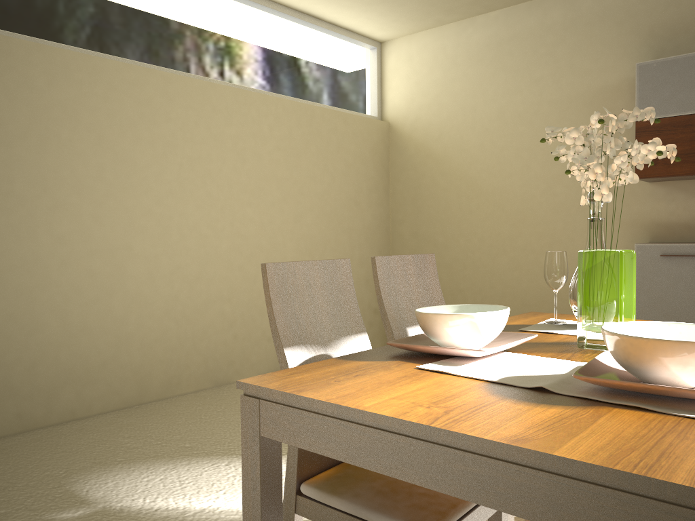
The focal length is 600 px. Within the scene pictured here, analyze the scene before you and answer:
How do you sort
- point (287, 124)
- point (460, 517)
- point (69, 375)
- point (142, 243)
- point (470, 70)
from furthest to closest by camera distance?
1. point (470, 70)
2. point (287, 124)
3. point (142, 243)
4. point (69, 375)
5. point (460, 517)

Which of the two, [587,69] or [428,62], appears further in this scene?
[428,62]

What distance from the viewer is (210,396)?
4133 mm

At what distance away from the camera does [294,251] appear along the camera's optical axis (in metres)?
4.96

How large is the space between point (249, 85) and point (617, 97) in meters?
2.80

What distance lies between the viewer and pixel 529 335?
1525 millimetres

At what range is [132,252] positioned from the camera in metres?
3.87

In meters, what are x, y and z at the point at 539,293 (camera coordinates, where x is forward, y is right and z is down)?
(4.95, 1.58, 0.27)

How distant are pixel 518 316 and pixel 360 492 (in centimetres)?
100

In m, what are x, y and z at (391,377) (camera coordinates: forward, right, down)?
(1.24, 0.09, 0.24)

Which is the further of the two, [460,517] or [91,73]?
[91,73]

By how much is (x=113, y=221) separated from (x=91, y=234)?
0.16m

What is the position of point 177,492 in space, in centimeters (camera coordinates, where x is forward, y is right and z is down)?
(257, -73, 99)

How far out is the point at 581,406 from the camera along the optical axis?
1018 mm

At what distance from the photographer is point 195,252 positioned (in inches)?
167

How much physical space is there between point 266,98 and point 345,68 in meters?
1.18

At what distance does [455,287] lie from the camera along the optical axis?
5473mm

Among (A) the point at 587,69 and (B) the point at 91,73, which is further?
(A) the point at 587,69

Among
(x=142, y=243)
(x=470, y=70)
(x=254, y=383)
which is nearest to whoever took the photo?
(x=254, y=383)

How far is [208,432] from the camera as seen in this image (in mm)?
3363

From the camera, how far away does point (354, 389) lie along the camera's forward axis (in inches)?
45.3

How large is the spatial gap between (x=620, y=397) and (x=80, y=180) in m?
3.37

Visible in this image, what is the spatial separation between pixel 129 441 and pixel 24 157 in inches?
66.3
